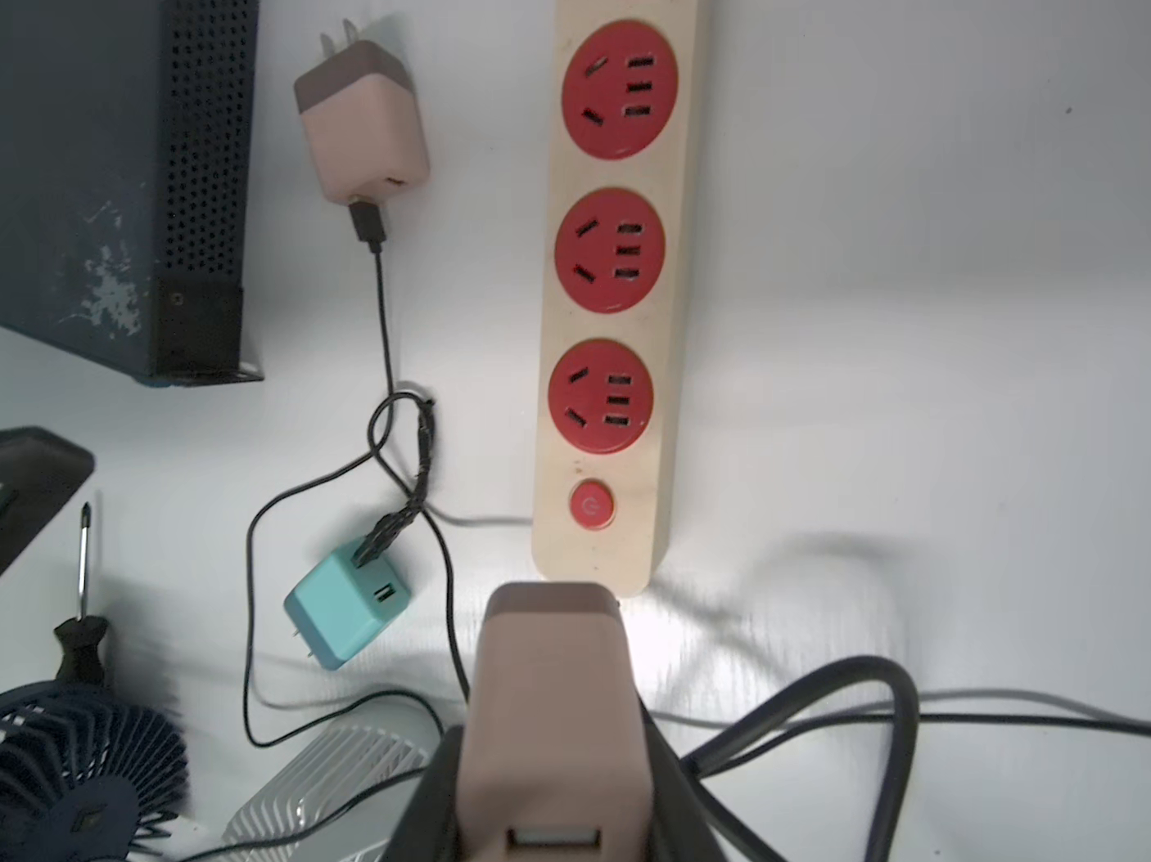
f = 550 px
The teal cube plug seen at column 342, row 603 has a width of fifty-one millimetres.
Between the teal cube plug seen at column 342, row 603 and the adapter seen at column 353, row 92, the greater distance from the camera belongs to the teal cube plug.
